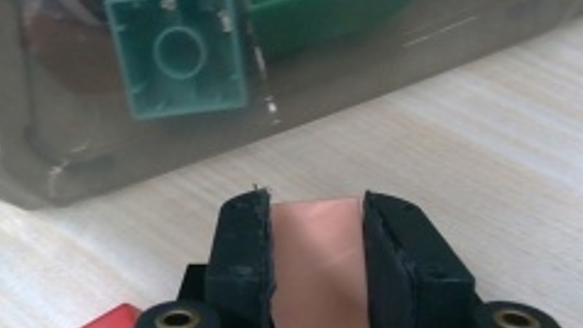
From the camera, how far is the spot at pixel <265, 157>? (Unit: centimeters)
15.1

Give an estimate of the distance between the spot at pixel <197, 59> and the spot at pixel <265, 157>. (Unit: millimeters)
48

